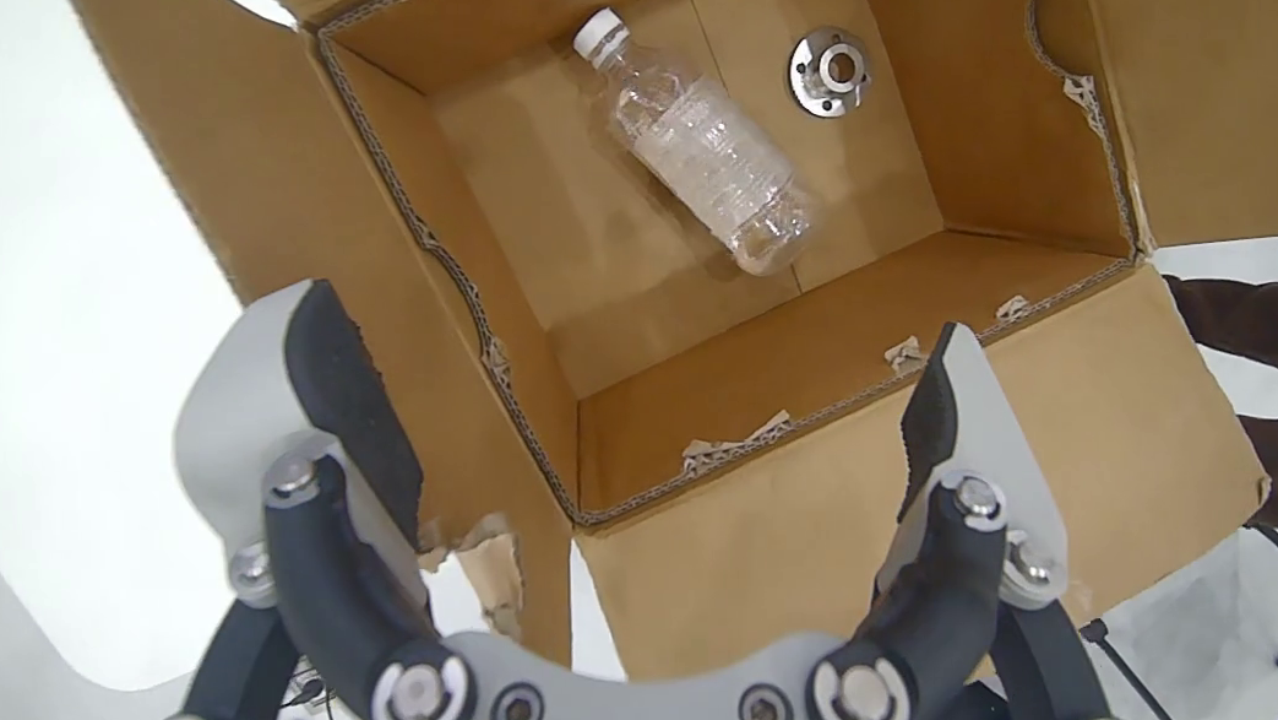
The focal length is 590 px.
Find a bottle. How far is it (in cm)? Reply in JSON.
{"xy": [703, 142], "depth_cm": 34.9}
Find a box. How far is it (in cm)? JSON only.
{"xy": [990, 53], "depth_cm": 30.0}
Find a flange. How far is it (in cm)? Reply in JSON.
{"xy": [832, 74], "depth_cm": 38.3}
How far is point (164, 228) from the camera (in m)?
0.364
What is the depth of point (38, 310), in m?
0.362
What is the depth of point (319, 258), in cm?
15.5
